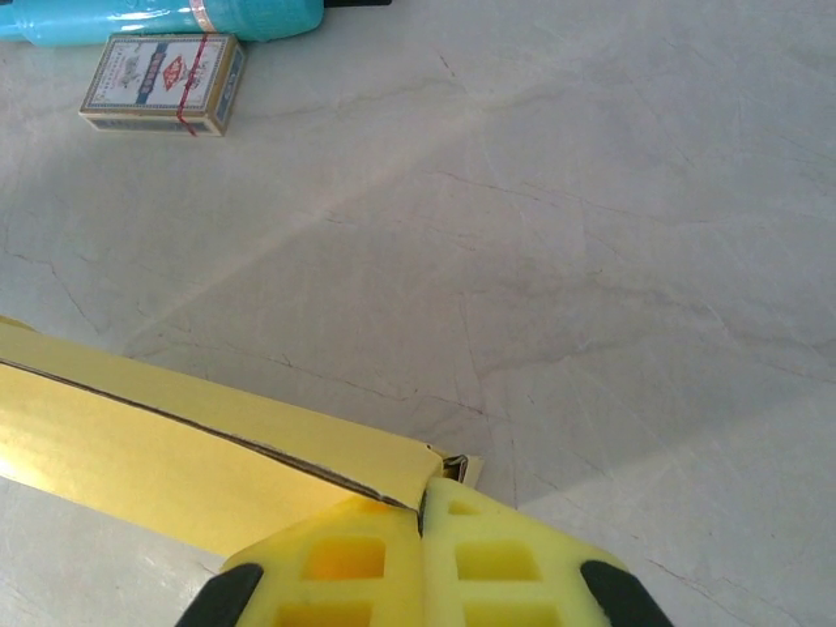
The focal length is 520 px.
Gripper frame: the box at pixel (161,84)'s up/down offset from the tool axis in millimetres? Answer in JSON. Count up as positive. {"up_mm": 62}
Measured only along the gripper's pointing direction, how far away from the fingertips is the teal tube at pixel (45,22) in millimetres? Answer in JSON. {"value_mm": 307}
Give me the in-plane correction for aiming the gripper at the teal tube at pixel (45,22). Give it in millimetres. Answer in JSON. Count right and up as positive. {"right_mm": -238, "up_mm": 96}
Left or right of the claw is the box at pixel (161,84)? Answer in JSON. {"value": "left"}
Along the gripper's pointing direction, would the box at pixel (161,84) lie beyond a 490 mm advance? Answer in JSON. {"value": false}
